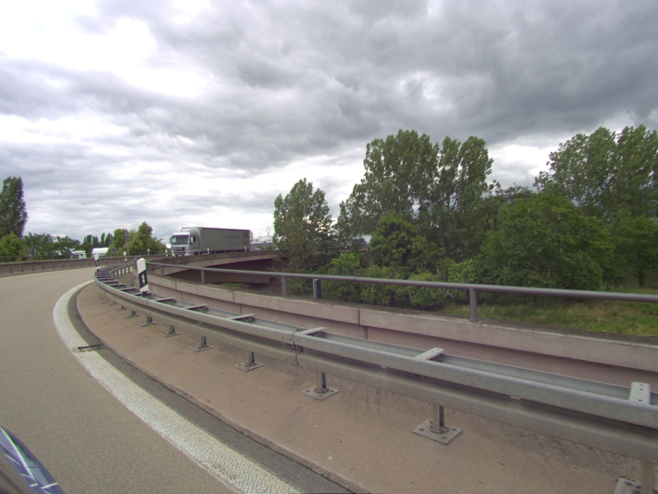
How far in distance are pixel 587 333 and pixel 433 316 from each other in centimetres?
1458

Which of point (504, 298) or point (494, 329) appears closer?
point (494, 329)

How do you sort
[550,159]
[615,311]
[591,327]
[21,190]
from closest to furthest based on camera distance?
[591,327] → [615,311] → [550,159] → [21,190]

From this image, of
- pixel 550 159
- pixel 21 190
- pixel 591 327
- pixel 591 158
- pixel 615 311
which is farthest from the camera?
pixel 21 190

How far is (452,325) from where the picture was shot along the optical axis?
134ft

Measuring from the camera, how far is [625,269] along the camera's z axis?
46.4 m

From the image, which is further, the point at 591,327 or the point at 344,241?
the point at 344,241

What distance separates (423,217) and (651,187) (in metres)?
31.4

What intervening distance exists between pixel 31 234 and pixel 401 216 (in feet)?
212

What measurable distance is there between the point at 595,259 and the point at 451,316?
17608mm

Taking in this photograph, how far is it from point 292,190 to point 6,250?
37.6 meters

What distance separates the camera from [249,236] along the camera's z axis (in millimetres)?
62966

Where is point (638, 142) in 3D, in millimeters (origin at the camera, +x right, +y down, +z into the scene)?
(41308, -13497, 53422)

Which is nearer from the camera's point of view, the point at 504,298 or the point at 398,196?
the point at 504,298

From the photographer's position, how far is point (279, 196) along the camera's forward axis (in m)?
66.6

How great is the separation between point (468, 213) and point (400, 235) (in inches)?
461

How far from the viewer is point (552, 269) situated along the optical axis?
132ft

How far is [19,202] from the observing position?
232ft

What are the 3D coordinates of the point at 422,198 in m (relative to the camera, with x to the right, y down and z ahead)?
(14.91, -7.57, 65.06)

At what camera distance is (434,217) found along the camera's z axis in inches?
2221

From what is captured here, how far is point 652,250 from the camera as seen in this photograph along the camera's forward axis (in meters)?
47.1

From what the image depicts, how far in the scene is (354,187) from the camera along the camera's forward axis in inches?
2589

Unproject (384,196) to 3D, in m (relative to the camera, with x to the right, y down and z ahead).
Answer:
(7.46, -6.59, 54.55)
